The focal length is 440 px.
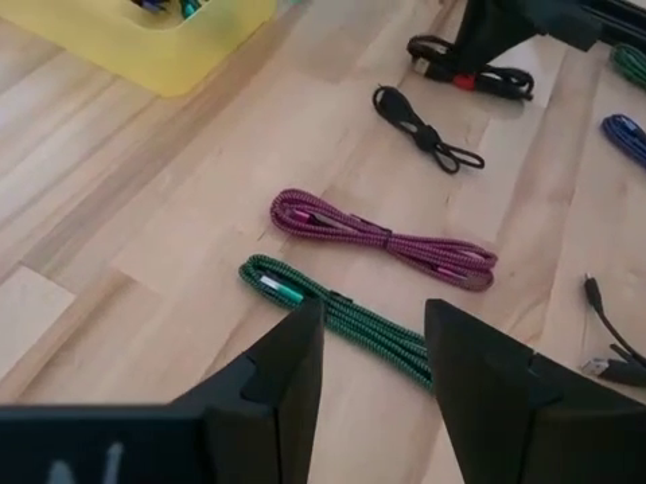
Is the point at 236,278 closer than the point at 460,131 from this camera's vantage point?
Yes

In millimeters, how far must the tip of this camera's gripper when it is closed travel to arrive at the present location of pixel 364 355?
174

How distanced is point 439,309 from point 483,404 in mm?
28

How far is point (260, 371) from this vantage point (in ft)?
0.22

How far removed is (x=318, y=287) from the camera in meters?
0.28

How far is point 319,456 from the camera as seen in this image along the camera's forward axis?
24.2cm

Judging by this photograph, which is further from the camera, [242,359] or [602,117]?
[602,117]

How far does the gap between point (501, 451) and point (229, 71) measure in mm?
386

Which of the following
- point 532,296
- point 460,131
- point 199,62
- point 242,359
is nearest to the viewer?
point 242,359

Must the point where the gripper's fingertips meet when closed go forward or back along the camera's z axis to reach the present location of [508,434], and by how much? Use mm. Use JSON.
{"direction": "back", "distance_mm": 43}

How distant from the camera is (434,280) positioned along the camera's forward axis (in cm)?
30.9

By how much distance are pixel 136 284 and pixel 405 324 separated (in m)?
0.18

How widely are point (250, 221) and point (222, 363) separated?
0.10m

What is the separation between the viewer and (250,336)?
271 millimetres

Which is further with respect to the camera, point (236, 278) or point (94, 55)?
point (94, 55)

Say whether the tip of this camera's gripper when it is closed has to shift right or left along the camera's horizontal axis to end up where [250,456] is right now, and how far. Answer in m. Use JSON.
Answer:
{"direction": "left", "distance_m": 0.022}

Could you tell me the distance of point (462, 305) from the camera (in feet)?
0.99

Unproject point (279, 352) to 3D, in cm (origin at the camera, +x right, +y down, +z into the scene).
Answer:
(-0.7, 1.9, 7.5)

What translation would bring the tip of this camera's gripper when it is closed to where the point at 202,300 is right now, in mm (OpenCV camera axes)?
(-90, 17, 170)

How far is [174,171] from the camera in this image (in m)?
0.33

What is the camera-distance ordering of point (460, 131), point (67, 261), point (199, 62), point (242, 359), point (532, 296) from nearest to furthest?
point (242, 359) → point (67, 261) → point (532, 296) → point (199, 62) → point (460, 131)

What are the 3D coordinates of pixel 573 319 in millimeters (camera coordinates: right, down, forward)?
(183, 56, 309)

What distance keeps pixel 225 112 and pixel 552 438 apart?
35.3 cm

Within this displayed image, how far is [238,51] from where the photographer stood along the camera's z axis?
1.324ft

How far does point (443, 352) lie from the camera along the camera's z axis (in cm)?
9.2

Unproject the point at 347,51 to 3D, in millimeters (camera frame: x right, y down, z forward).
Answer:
(24, -186, 426)

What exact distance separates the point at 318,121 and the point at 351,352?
0.654 ft
